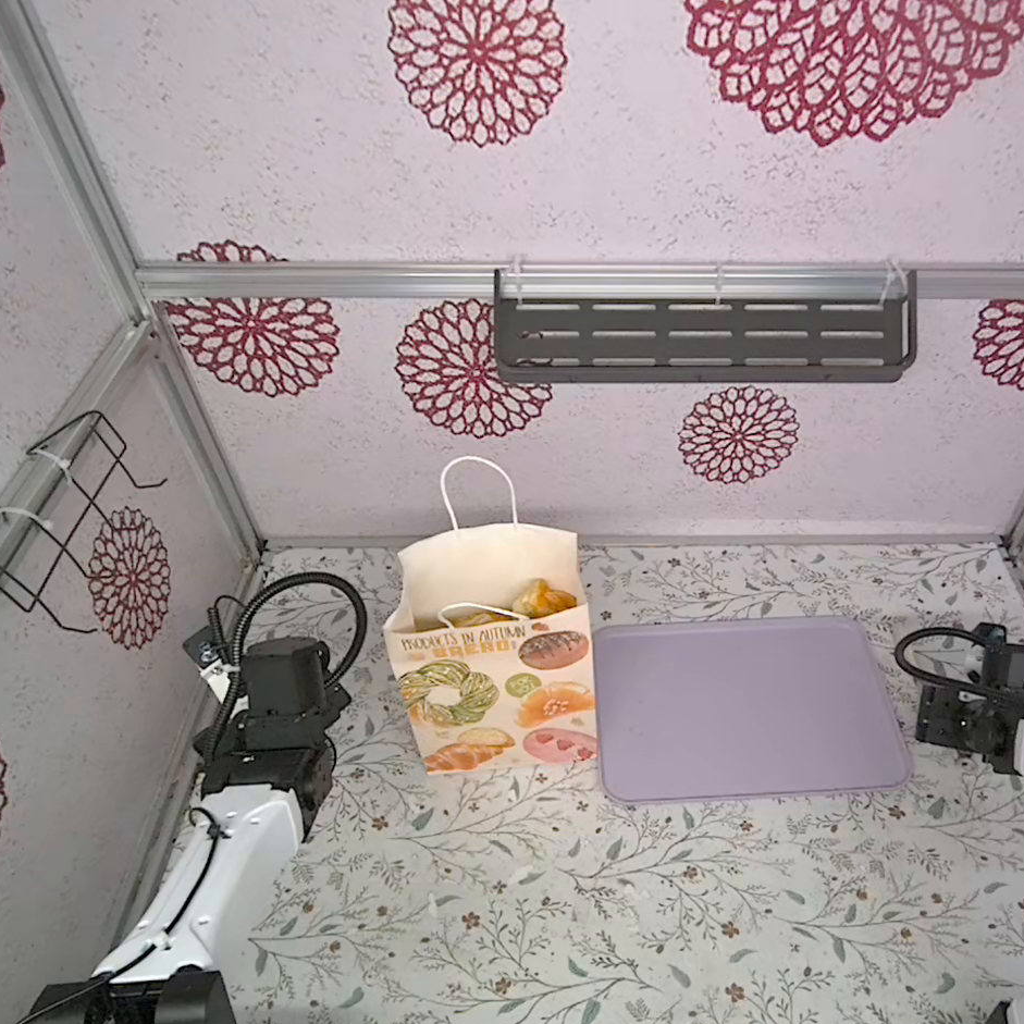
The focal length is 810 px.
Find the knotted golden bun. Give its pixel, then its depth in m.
(538, 600), 0.901 m
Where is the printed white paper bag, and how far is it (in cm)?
(492, 649), 83.1 cm
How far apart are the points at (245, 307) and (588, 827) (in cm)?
75.2
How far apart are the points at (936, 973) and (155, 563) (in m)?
1.032
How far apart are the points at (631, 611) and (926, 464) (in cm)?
48.2
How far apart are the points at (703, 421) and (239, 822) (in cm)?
81.0
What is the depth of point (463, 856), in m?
0.926
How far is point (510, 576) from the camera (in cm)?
92.0
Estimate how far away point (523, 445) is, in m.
1.151
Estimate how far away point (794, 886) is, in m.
0.900
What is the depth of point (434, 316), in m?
0.996
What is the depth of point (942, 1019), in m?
0.817
